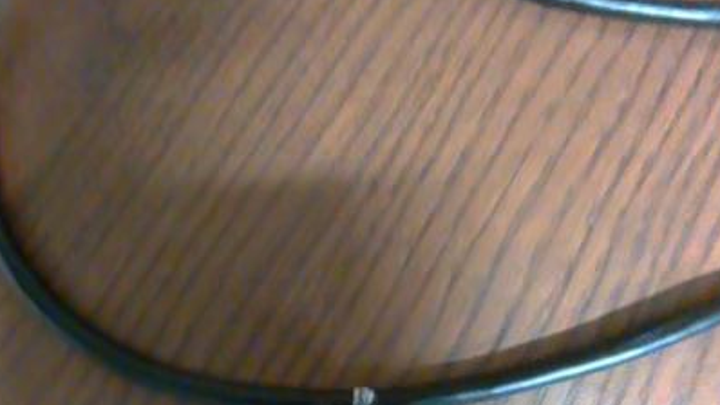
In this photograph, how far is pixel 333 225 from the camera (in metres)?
0.11

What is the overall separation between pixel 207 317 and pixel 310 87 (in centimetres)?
4.8

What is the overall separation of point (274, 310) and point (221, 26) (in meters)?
0.06

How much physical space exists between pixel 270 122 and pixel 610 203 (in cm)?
6.7

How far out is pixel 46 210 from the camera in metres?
0.11

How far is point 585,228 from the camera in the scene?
0.11 m

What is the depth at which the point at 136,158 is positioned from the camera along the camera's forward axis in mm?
111

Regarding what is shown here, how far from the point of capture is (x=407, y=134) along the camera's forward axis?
115mm

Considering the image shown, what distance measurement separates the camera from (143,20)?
0.386 feet

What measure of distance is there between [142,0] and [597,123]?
0.306 ft

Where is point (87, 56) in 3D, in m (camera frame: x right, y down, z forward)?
(-0.054, -0.029, 0.116)

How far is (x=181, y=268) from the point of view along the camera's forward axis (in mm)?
107

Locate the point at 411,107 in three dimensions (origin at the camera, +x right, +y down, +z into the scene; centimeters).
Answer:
(1.0, -1.8, 11.6)

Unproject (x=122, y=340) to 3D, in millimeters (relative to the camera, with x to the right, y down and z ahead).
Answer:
(-44, 25, 104)

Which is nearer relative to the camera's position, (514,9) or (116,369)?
(116,369)

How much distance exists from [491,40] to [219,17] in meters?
0.05

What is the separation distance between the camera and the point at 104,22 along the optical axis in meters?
0.12

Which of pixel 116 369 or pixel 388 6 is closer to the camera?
pixel 116 369

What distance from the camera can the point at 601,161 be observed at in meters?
0.12

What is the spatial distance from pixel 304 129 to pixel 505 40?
43mm
